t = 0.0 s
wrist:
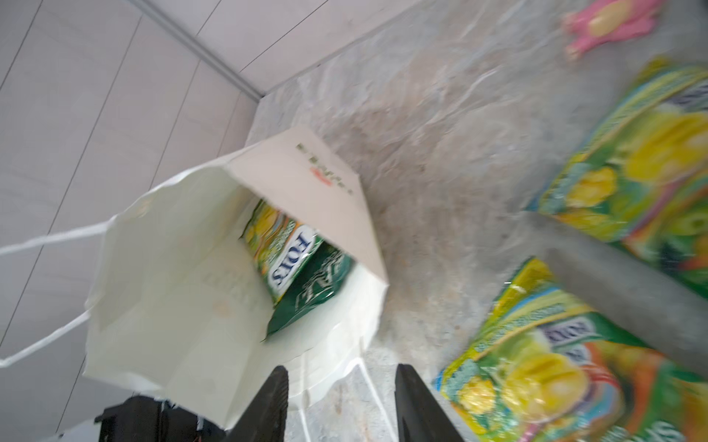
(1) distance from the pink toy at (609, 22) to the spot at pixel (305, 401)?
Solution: 391 mm
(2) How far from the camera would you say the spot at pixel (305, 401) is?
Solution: 208 mm
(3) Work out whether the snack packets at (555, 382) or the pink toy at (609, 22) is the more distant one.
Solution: The pink toy
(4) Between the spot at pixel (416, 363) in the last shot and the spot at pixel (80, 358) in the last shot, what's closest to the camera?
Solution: The spot at pixel (416, 363) in the last shot
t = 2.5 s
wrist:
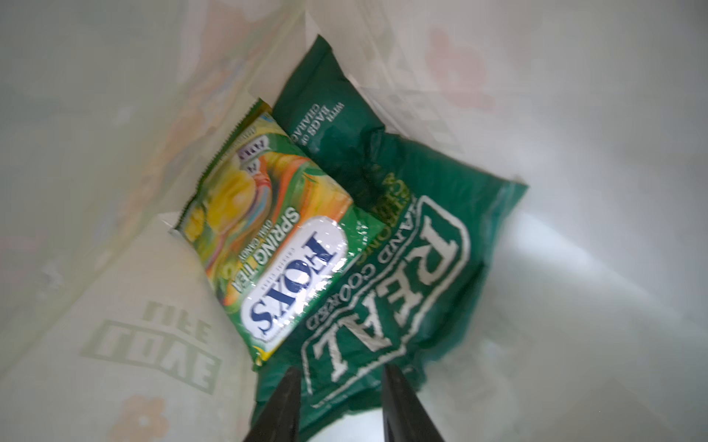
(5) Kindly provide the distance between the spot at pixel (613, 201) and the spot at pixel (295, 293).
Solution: 191 mm
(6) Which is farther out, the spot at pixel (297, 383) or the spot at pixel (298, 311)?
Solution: The spot at pixel (298, 311)
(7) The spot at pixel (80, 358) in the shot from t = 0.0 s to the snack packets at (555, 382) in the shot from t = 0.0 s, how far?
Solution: 903 mm
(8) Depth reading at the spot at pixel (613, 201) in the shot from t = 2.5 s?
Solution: 137 mm
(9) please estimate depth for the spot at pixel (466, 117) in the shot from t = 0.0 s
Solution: 296 mm
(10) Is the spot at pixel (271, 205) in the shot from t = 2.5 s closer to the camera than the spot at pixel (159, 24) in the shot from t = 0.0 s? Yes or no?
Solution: Yes
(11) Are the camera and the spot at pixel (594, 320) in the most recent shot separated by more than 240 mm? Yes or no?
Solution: No
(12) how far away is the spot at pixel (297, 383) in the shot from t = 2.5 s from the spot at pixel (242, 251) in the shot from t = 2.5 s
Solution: 116 mm
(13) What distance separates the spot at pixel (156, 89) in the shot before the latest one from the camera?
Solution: 641 mm
